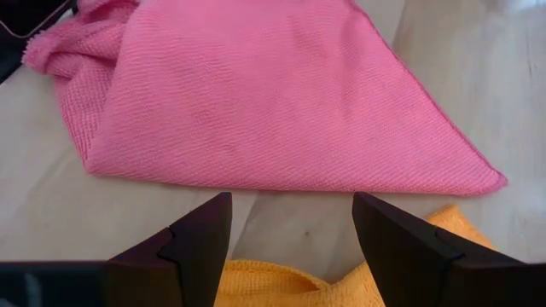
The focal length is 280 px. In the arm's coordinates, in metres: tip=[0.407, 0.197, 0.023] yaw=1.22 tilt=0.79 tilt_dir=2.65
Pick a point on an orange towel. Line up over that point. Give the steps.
Orange towel: at (281, 286)
Spot straight below the gripper: (281, 219)
Gap right in the image ≈ -0.001 m
Gap up in the image ≈ -0.031 m
Image right, in the arm's axes = (cos(yaw), sin(yaw)) = (cos(1.22), sin(1.22)) = (0.344, 0.939)
Image up, in the arm's axes = (-sin(yaw), cos(yaw)) = (-0.939, 0.344)
Move = gap right × image right + gap up × image up = -0.001 × (0.344, 0.939) + (-0.031) × (-0.939, 0.344) = (0.029, -0.012) m
Target = tip + move = (0.407, 0.197) + (0.029, -0.012) = (0.436, 0.185) m
Distance to move = √(0.029² + (-0.012)²) = 0.031 m
Lined up before the move (within 0.02 m)? 0.031 ≥ 0.02, so no
